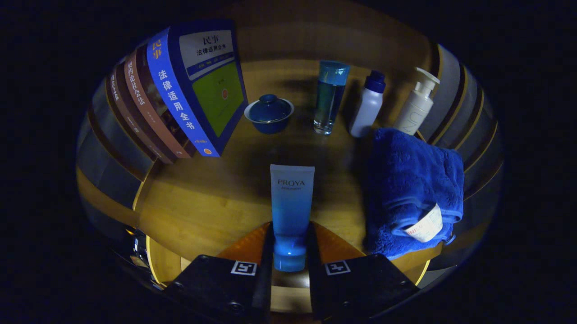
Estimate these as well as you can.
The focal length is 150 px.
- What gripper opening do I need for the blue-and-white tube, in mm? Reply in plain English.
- About 30 mm across.
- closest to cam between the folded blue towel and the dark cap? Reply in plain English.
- The folded blue towel is the nearer one.
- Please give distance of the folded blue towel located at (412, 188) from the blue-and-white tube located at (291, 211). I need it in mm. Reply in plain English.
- Looks like 107 mm.
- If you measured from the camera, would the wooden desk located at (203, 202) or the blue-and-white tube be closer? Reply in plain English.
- Should be the blue-and-white tube.
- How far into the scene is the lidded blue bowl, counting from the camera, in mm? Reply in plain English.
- It's 188 mm away.
